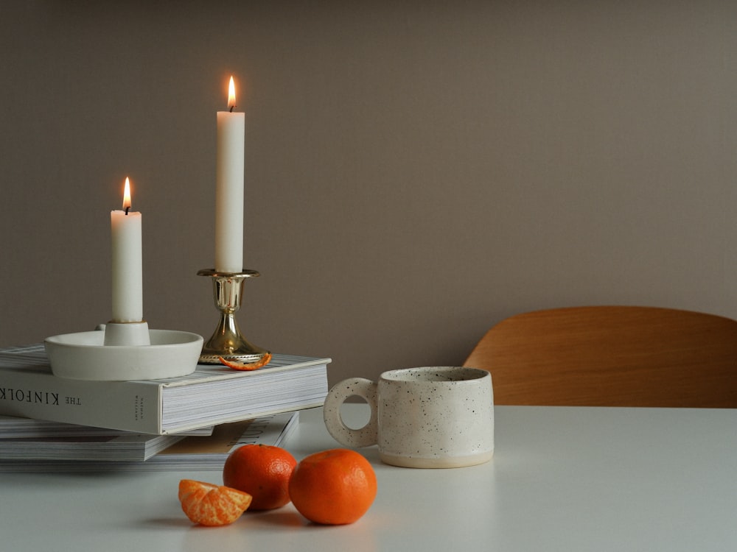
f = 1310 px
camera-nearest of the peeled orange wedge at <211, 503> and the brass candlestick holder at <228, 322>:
The peeled orange wedge.
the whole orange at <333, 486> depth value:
89 cm.
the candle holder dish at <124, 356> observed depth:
99 cm.
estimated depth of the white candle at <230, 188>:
113 cm.
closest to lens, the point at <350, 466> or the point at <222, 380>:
The point at <350, 466>.
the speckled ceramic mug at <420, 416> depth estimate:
102 cm.
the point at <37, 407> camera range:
104 cm.
